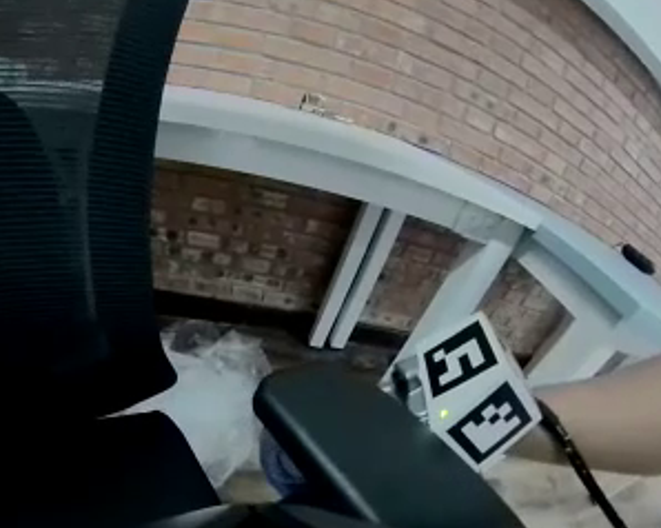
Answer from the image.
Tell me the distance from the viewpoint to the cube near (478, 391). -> Approximately 7.6 inches
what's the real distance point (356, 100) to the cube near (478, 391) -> Approximately 35.0 inches
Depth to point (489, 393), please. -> Approximately 7.6 inches
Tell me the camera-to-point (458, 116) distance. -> Approximately 39.0 inches
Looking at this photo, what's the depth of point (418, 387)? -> Approximately 9.6 inches
